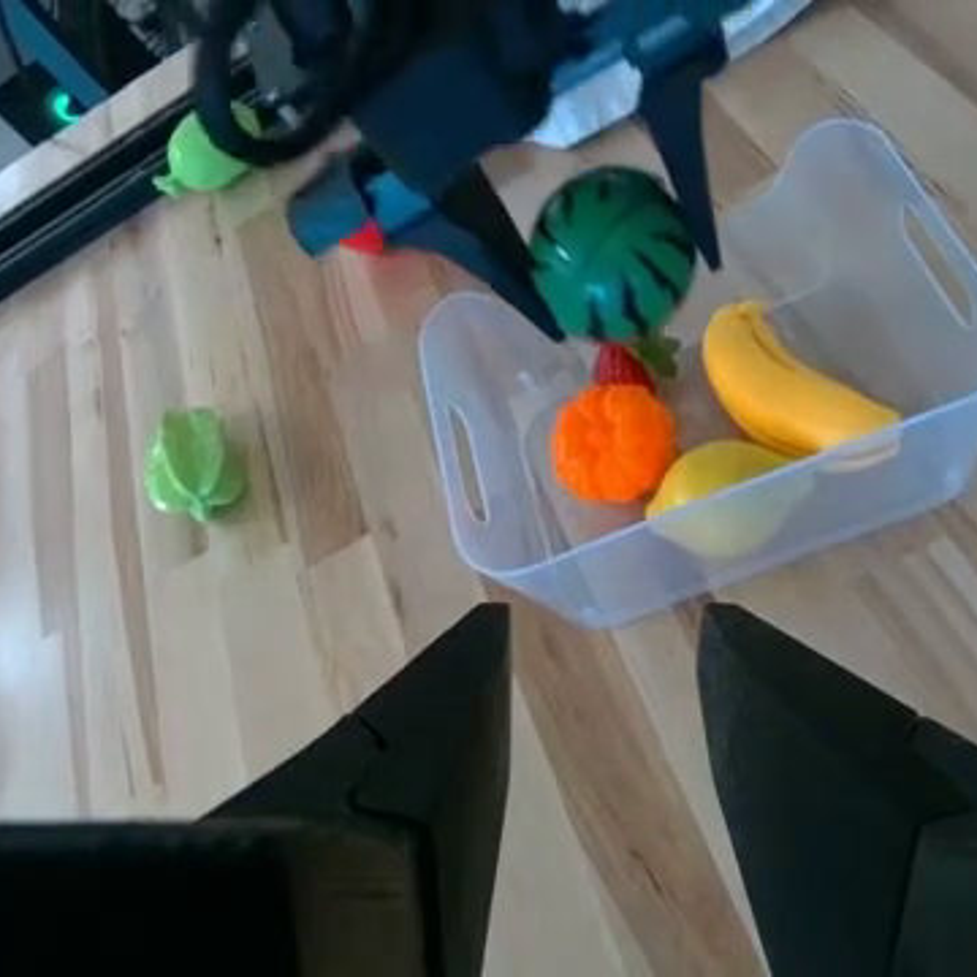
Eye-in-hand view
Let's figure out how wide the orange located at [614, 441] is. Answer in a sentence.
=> I'd say 5.2 cm.
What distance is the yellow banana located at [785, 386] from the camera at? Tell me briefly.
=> Roughly 33.4 cm.
